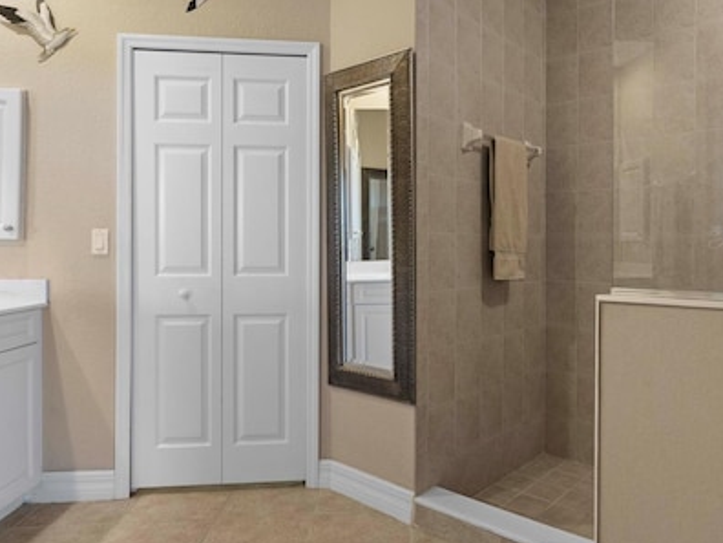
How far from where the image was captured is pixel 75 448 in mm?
2627

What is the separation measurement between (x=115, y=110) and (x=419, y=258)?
1578 mm

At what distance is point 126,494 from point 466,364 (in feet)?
5.50

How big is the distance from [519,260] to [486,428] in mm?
864

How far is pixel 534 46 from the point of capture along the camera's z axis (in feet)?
9.24

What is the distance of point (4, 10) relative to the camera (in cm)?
250

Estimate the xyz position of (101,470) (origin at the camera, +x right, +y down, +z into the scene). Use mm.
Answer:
(-1165, 903, 2626)

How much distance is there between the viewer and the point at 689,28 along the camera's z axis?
1408 millimetres

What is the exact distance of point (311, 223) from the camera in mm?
2574

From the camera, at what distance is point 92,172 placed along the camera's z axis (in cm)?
257

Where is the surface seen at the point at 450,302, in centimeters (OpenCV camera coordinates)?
(42, 14, 237)

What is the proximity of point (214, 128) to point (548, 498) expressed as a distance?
2.40 m

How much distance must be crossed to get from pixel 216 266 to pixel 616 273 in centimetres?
180

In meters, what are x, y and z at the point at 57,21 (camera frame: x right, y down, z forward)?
(-1.38, -1.16, 2.54)

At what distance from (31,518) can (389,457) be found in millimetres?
1533

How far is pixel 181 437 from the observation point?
2646 mm

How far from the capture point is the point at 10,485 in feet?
7.88

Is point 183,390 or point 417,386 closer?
point 417,386

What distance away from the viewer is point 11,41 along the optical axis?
2538 millimetres
